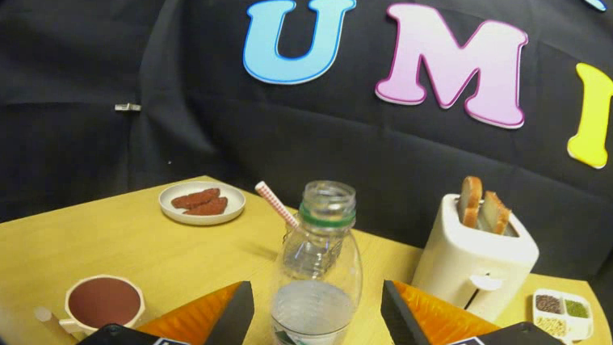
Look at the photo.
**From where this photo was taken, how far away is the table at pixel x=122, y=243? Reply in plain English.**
About 38.8 centimeters from the camera.

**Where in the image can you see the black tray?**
This image doesn't seem to have a black tray in it.

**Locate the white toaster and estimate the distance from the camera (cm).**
x=476, y=266, 20.5 centimeters

